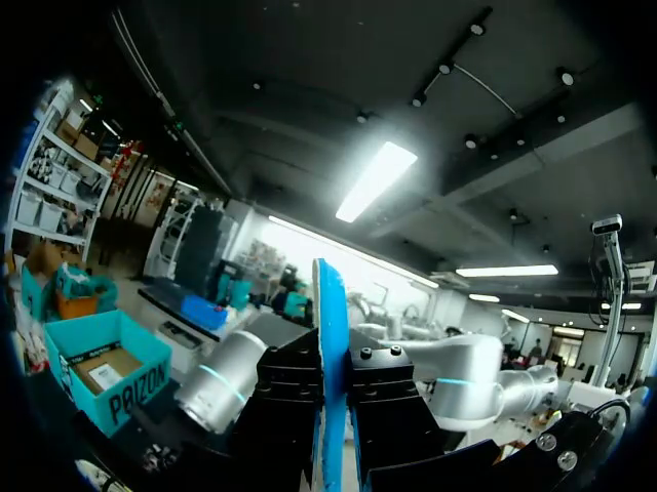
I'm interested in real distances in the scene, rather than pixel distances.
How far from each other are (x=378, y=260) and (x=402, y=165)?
3.46 m

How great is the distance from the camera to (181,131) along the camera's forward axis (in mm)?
2444

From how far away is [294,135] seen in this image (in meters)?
2.64

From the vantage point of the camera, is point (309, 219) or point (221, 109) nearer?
point (221, 109)

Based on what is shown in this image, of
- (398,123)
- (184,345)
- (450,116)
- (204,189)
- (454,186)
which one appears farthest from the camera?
(204,189)

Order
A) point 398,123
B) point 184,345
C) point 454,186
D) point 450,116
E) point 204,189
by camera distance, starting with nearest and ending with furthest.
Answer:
1. point 184,345
2. point 450,116
3. point 398,123
4. point 454,186
5. point 204,189

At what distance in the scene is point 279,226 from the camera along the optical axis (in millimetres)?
4904

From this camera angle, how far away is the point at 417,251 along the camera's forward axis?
4.81m

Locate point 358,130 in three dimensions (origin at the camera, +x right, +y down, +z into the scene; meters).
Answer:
(0.278, -1.419, 2.244)

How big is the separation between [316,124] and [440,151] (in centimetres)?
151.6

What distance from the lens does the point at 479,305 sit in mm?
4936

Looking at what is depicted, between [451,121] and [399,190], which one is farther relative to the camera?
[399,190]

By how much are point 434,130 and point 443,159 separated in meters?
0.42

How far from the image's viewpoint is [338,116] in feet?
6.98

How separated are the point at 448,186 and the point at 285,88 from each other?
220.8cm

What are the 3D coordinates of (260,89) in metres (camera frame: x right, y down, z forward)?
(-0.907, -1.974, 1.971)

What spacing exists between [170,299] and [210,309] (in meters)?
0.46

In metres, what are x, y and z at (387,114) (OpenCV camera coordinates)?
(0.540, -1.420, 1.863)

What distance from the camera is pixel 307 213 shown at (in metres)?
4.67

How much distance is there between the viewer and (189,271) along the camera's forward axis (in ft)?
5.99

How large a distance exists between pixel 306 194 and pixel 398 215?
6.207 ft

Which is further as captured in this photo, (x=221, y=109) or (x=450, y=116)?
(x=221, y=109)

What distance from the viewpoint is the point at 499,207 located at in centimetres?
239.5
